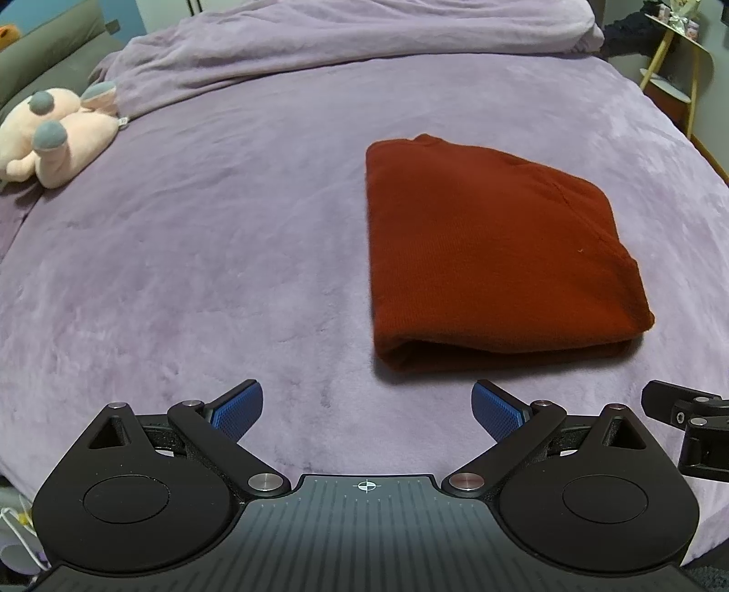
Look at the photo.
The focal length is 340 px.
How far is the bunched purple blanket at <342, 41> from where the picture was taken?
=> Looks like 23.3 inches.
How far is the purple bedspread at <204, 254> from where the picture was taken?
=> Looks like 13.6 inches.
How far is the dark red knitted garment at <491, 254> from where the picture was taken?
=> Looks like 9.2 inches.
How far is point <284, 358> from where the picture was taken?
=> Looks like 10.5 inches.
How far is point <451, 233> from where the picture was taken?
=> Looks like 9.7 inches.
